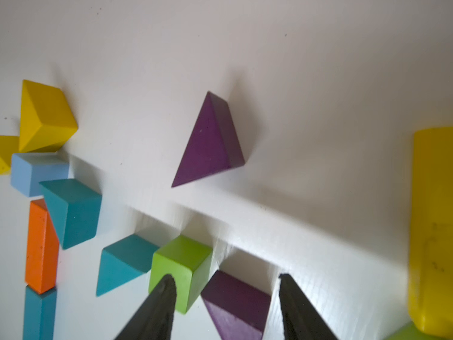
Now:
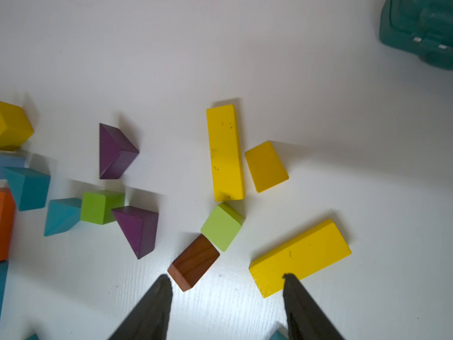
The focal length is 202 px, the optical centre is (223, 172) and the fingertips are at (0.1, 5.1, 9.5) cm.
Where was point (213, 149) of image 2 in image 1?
[438, 225]
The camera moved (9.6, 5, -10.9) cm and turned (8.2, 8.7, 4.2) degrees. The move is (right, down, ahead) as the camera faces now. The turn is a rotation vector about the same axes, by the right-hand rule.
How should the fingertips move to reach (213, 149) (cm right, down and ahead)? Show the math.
Same point in image 1: (438, 225)
Lens distortion: small
Without the rotation = (438, 225) rotated by (-8.2, -8.7, -4.2) degrees = (392, 234)
Shift in x = 392 - 213 = 179 px
Pixels from centre = 392 - 223 = 169 px
Depth = (focal length * move right - pixels from centre * move ahead) / shift = (202 * 9.6 - 169 * (-10.9)) / 179 = (1939.2 - (-1842.1)) / 179 = 3781.3 / 179 = 21.1 cm
Right of the camera ≈ -1.0 cm
Down from the camera ≈ -2.2 cm
Offset = (right, down, depth) - fingertips = (-1.0, -2.2, 21.1) - (0.1, 5.1, 9.5) = (-1.1, -7.3, 11.6) cm
Between the fingers? no
